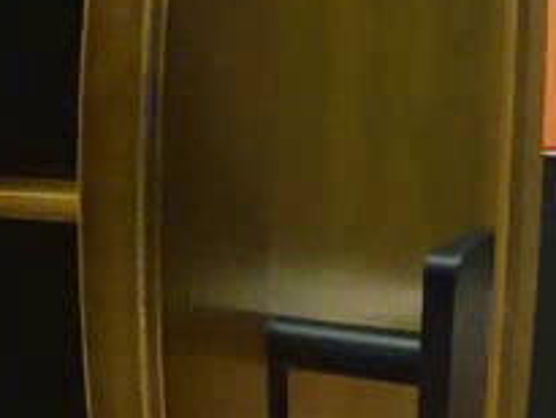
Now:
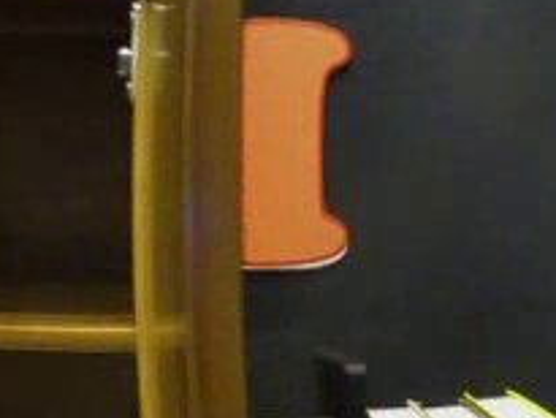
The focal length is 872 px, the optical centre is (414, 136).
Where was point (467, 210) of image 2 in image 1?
out of view
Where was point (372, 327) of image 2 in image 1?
out of view
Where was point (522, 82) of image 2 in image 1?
out of view
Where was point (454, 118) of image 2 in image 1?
out of view
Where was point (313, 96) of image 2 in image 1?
out of view
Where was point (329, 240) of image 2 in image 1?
out of view
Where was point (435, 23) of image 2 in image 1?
out of view
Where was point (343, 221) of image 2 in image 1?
out of view
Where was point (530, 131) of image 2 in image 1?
out of view
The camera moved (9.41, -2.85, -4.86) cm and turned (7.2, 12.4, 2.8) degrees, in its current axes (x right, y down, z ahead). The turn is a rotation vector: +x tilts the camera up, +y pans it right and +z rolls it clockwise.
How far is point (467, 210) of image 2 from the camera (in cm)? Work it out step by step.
Match in image 1: out of view, so can't triangulate
Estimated depth ≈ 116.2 cm
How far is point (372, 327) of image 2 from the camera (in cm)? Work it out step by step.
Match in image 1: out of view, so can't triangulate
Estimated depth ≈ 110.8 cm
